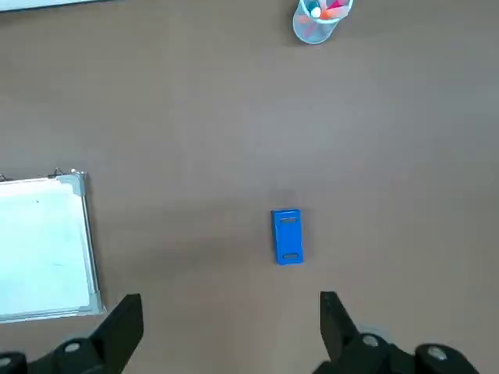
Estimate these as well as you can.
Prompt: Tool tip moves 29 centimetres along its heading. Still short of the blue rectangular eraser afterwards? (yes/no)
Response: yes

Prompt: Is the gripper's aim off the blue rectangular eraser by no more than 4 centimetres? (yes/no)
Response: no

